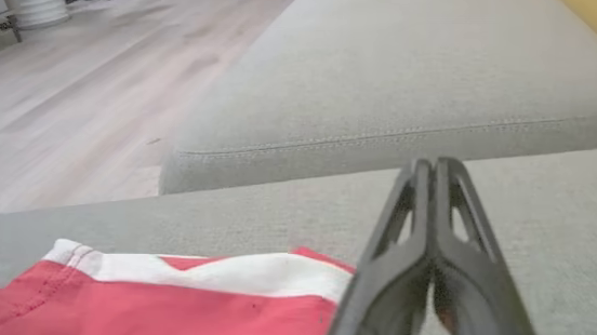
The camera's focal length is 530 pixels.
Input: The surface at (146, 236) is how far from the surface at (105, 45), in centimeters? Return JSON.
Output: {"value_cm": 238.2}
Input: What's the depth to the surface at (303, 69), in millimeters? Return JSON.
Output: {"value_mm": 659}
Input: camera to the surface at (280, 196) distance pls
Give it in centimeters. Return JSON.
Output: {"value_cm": 39.5}
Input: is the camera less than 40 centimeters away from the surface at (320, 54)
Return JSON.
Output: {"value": false}
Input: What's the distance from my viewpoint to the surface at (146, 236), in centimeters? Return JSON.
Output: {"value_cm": 37.6}
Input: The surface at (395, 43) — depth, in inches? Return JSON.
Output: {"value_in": 26.4}
